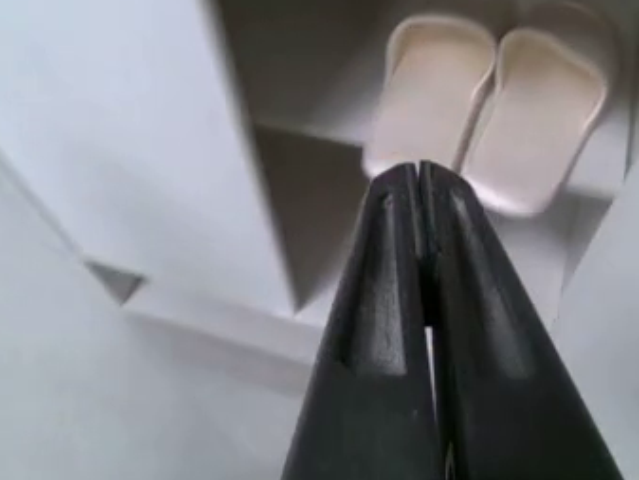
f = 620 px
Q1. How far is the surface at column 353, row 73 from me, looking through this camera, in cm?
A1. 55.9 cm

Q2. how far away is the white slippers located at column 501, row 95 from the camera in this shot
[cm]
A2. 50.9 cm

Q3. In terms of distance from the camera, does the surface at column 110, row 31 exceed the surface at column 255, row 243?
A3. nope

